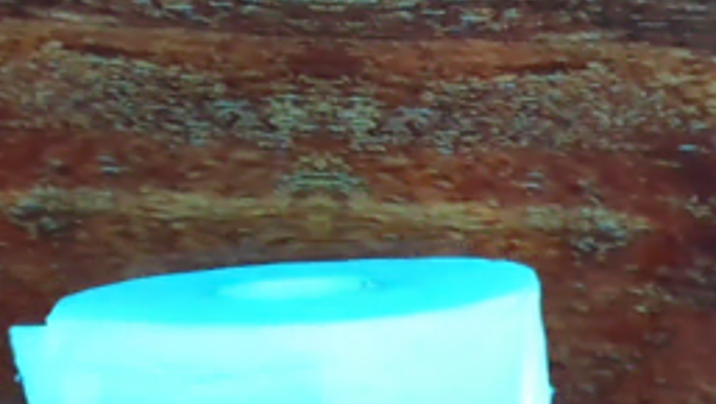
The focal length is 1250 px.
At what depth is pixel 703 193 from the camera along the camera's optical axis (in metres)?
0.368

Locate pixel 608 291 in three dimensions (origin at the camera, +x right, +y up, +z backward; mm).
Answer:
(72, -26, -368)

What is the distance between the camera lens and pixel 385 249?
1.195 feet

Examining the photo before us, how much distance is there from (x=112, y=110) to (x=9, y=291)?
6.0cm

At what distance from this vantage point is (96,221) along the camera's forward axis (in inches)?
14.20

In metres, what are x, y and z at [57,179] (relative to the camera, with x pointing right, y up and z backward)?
(-0.087, 0.006, -0.360)

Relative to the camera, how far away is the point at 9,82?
359mm

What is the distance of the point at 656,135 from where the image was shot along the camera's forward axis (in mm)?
367

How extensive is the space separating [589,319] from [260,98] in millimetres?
114

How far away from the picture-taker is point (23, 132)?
35.9 centimetres

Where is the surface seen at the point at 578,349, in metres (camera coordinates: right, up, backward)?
(0.063, -0.042, -0.367)

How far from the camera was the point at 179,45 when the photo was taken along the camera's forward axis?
36.1cm

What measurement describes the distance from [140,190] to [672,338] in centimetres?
16.0

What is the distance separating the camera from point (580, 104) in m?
0.366

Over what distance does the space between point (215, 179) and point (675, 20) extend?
0.141 metres

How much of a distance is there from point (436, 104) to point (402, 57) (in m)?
0.017

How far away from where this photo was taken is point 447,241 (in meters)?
0.365

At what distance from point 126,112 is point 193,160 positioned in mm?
24
